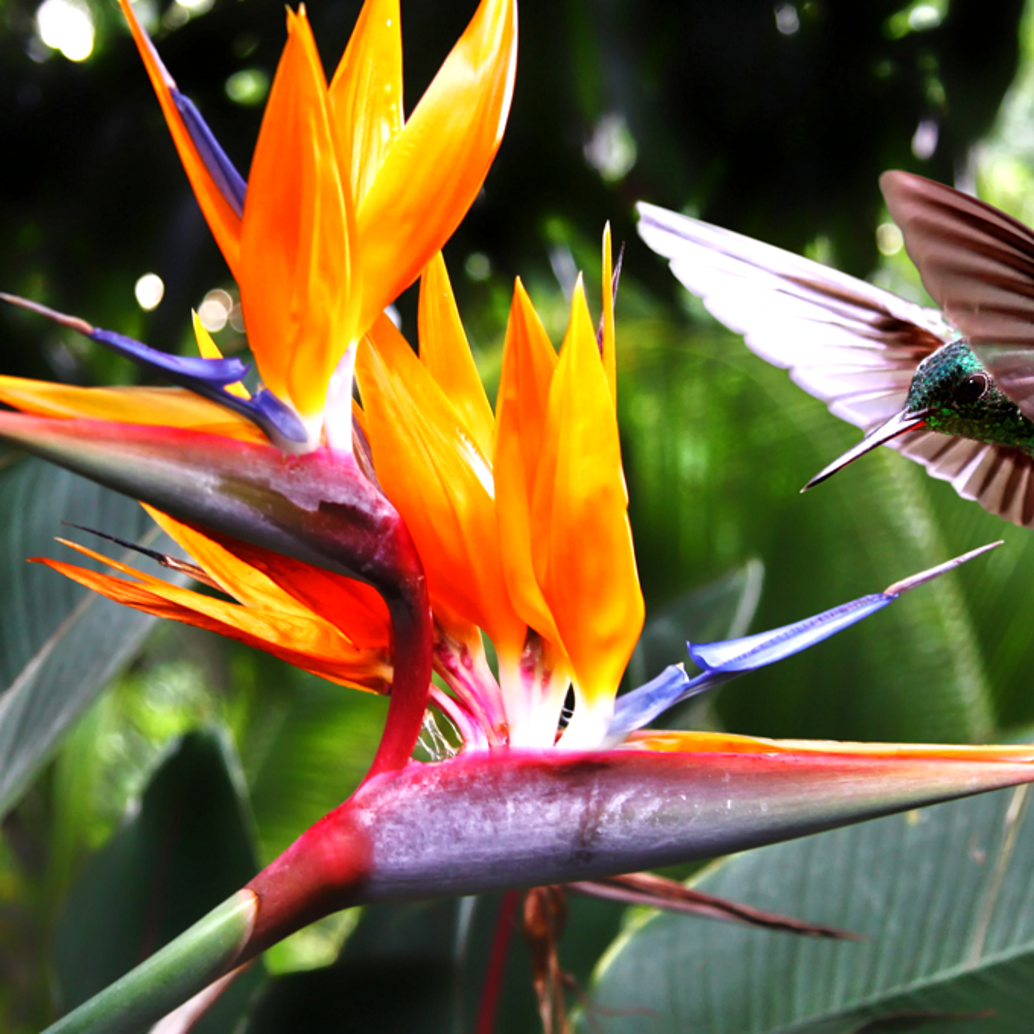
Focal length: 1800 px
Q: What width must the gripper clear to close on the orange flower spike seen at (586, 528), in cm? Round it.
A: approximately 2 cm
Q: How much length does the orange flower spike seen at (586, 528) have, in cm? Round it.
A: approximately 10 cm
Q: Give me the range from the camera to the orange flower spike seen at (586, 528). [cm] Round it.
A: approximately 38 cm
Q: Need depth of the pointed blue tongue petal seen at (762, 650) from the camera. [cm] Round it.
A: approximately 36 cm
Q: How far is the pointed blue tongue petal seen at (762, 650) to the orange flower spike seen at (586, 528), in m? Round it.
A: approximately 0.05 m
